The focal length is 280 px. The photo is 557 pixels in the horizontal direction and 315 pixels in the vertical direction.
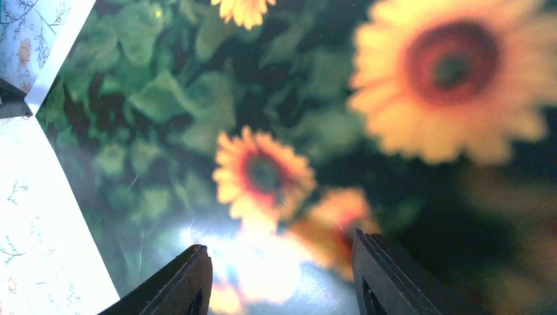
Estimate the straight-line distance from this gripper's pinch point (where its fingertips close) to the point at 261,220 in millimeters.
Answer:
21

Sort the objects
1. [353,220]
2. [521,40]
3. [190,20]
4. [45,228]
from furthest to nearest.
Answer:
[45,228] > [190,20] > [353,220] > [521,40]

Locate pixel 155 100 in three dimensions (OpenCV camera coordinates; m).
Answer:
(-0.061, -0.030, 0.138)

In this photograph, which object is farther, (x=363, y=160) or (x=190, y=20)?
(x=190, y=20)

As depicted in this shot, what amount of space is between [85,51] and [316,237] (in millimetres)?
173

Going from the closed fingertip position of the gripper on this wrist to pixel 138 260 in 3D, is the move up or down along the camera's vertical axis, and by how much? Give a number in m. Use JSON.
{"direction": "down", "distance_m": 0.021}

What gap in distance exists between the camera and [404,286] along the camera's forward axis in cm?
6.2

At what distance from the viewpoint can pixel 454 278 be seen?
79 mm

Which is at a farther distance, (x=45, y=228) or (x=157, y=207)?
(x=45, y=228)

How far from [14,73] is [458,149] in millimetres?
304

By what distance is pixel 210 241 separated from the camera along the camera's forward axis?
125 mm

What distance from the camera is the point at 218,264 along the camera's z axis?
0.124 m

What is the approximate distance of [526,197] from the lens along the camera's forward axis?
0.070 meters

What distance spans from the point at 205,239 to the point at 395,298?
88 mm

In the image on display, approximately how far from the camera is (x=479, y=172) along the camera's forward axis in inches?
2.95

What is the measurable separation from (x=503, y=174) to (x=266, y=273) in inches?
3.36

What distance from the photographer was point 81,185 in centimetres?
17.9

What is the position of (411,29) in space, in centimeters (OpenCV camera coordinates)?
(3.8, -3.8, 8.1)

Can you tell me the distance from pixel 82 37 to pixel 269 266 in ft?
0.569

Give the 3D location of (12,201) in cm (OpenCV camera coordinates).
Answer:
(-23.1, 3.6, 24.1)

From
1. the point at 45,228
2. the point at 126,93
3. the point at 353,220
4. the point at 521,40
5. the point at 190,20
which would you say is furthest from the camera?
the point at 45,228

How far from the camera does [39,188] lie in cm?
21.2

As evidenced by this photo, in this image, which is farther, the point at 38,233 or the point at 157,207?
the point at 38,233

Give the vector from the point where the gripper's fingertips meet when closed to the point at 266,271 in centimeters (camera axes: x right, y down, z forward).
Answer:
(-0.7, 1.0, 1.6)

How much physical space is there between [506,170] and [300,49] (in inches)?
2.79

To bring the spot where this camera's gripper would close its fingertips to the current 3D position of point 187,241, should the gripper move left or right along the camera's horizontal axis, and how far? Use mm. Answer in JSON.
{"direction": "left", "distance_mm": 46}

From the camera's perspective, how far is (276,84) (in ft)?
0.341
